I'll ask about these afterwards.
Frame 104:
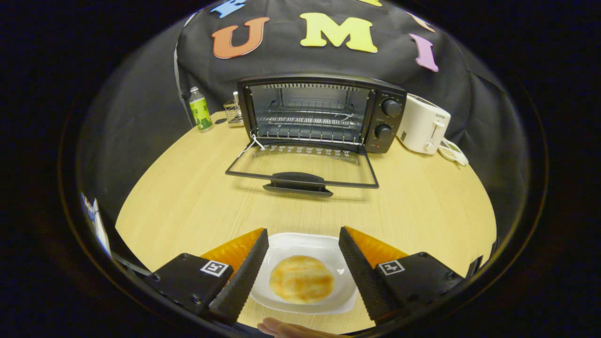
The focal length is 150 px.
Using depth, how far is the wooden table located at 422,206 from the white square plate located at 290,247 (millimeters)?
approximately 239 millimetres
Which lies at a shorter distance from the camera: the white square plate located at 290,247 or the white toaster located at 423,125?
the white square plate
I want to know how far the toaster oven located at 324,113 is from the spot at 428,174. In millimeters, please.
approximately 338 millimetres
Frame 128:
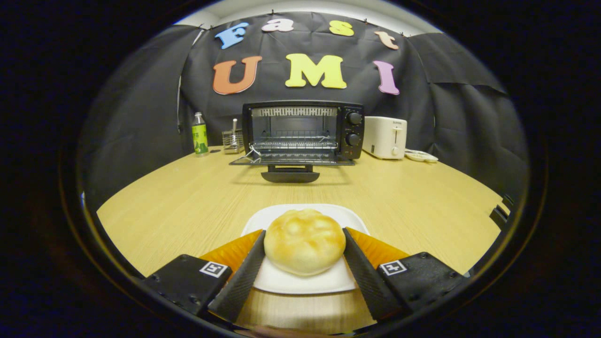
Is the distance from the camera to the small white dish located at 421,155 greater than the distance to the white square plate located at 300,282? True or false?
true
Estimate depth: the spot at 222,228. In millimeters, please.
approximately 153 millimetres
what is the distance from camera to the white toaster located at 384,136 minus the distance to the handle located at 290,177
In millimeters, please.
approximately 136 millimetres
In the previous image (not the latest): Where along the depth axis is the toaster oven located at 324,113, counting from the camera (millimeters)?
approximately 403 millimetres
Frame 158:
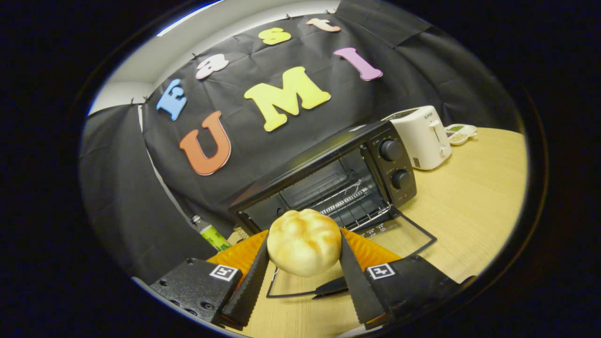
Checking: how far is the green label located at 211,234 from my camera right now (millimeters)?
approximately 362 millimetres
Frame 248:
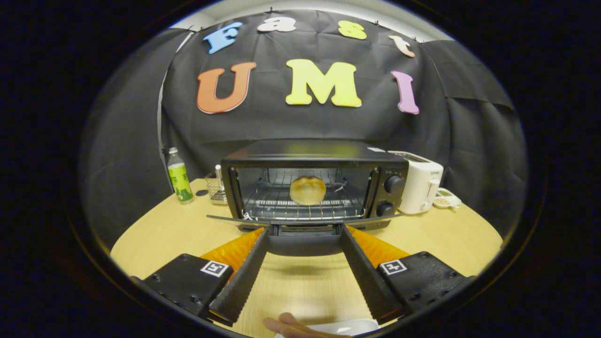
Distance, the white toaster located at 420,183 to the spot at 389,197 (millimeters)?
approximately 129 millimetres
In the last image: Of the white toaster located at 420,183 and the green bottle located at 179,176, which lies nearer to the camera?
the white toaster
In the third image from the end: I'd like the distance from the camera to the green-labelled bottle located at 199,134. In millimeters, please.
approximately 451 millimetres
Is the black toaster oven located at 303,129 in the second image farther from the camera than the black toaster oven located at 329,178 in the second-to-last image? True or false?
true
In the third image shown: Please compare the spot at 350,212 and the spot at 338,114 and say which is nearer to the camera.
the spot at 350,212
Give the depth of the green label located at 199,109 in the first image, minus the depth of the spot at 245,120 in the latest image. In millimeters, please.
-174 millimetres
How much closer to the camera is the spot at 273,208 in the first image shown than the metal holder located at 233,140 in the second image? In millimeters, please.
287 millimetres
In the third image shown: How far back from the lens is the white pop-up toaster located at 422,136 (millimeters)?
approximately 236 millimetres
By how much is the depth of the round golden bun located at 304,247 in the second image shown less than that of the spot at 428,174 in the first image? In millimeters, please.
168 millimetres
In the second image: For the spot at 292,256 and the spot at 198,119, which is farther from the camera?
the spot at 198,119
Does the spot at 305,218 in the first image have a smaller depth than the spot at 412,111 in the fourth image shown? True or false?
true
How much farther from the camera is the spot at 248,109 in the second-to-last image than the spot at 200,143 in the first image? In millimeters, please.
187 millimetres
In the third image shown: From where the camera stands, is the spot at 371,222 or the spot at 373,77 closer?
the spot at 371,222
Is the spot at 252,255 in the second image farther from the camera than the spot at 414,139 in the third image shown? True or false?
false
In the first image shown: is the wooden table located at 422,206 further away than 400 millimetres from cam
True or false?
false
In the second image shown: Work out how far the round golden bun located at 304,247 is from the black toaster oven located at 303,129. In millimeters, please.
approximately 522 millimetres
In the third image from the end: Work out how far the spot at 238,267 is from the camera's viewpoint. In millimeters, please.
approximately 74 millimetres
